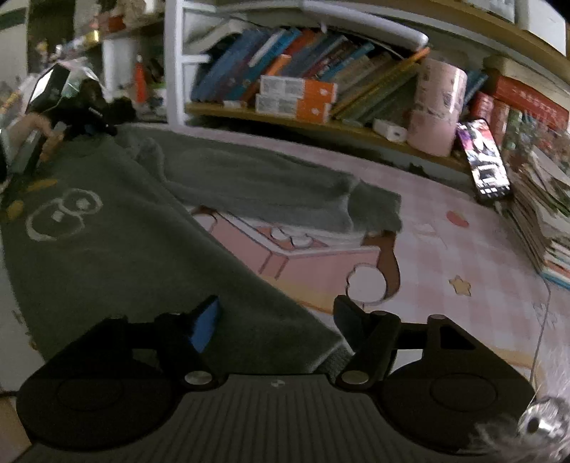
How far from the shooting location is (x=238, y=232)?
239 millimetres

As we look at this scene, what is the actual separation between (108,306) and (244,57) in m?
0.570

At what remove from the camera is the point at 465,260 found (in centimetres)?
22.4

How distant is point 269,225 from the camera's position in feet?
0.825

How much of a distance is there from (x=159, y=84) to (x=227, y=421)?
0.790 metres

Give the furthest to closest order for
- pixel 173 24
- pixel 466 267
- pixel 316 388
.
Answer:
pixel 173 24, pixel 466 267, pixel 316 388

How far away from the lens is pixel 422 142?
14.82 inches

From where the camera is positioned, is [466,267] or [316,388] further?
[466,267]

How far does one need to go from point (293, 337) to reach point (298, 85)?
45.2 cm

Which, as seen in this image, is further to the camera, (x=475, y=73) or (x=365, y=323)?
(x=475, y=73)

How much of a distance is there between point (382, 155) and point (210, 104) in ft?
1.421

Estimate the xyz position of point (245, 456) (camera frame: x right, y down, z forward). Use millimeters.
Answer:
(-5, 38, 34)

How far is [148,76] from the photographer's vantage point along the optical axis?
716 mm

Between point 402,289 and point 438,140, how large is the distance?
1.014 ft

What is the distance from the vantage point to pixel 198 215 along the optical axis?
25.7 cm

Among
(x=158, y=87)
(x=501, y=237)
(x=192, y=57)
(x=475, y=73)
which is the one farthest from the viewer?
(x=158, y=87)

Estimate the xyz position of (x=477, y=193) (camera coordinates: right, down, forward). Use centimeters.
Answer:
(33.2, -7.2, 34.1)

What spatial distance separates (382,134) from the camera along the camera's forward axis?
420 millimetres

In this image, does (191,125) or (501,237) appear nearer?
(501,237)

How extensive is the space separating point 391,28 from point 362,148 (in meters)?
0.308

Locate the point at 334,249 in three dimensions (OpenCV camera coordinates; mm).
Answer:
(50, 11, 228)

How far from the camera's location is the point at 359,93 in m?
0.436

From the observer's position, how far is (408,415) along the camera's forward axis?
0.040m
